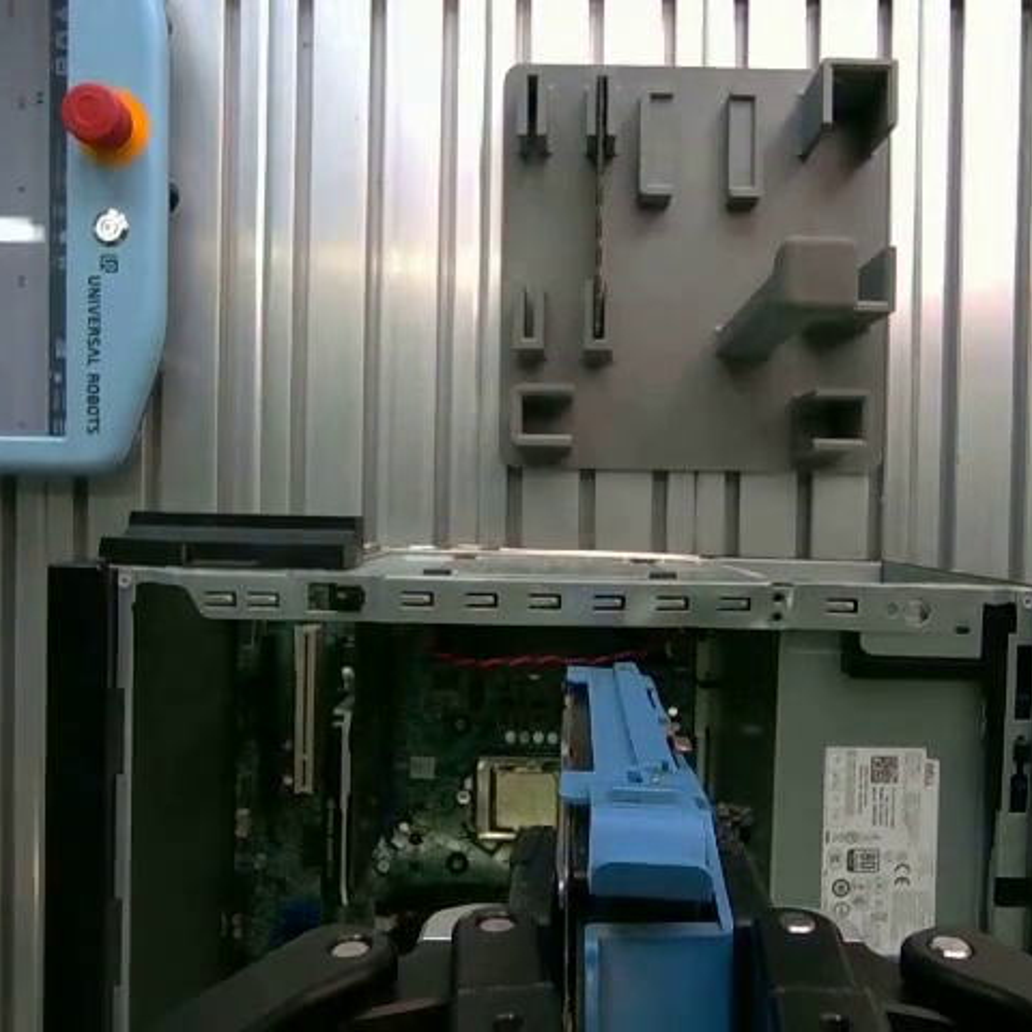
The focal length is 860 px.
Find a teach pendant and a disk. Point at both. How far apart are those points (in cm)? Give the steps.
Teach pendant: at (20, 239), depth ≈ 42.6 cm
Disk: at (637, 807), depth ≈ 14.2 cm
Difference across the image ≈ 34.9 cm
Depth difference = 42.6 − 14.2 = 28.4 cm
Total distance = √(difference across the image² + depth difference²) = √(34.9² + 28.4²) = 45.0 cm
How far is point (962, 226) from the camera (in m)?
0.465
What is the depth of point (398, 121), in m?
0.459
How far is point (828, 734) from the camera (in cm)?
31.2
